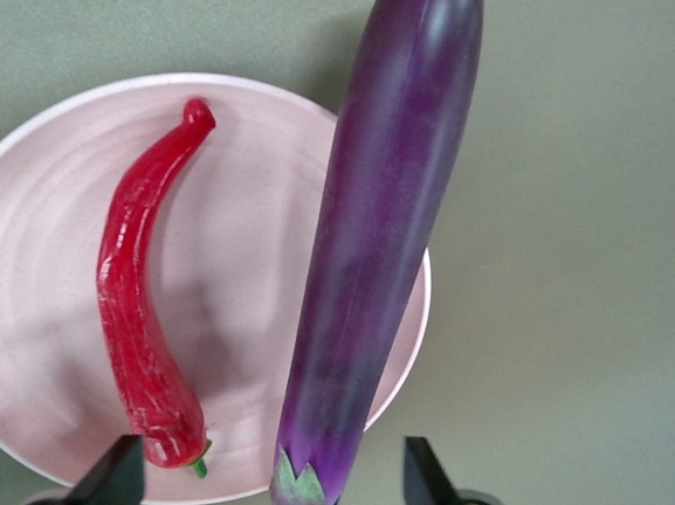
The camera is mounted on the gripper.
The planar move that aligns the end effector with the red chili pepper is 1.9 inches left and 0.1 inches up.
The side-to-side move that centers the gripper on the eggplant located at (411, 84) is 1.5 inches right.
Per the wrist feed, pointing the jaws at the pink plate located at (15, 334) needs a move up.
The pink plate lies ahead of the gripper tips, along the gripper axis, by 0.9 inches.
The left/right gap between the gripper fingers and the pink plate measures 4.2 inches left.
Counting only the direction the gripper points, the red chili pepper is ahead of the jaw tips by 1.1 inches.
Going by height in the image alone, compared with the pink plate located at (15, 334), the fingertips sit lower.
